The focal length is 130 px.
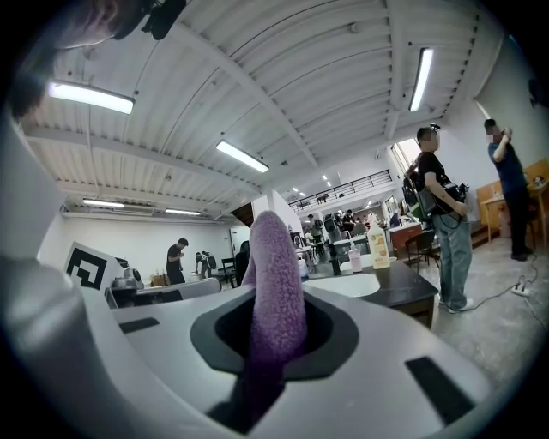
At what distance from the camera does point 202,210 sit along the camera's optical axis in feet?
13.773

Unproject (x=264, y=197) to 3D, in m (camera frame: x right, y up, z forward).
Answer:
(-0.412, 0.733, 4.205)

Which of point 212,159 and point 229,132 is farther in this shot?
point 212,159

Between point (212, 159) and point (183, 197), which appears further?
point (183, 197)

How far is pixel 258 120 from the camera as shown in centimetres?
173.8

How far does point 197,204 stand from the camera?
13.104ft

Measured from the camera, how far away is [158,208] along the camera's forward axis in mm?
3373

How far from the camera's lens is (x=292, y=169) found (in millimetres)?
3371

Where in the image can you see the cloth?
(277, 282)

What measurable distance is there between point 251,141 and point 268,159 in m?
0.681

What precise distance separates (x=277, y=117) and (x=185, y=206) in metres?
3.740

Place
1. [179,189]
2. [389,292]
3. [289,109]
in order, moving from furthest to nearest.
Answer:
1. [179,189]
2. [289,109]
3. [389,292]

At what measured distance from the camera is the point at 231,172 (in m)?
2.986

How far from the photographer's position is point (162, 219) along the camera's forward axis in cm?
378.9

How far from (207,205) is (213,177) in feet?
5.759

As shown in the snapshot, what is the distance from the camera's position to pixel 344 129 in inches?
83.80

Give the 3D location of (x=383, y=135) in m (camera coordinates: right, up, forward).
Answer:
(2.470, 1.966, 2.205)

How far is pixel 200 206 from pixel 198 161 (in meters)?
2.189

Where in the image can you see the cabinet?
(395, 293)
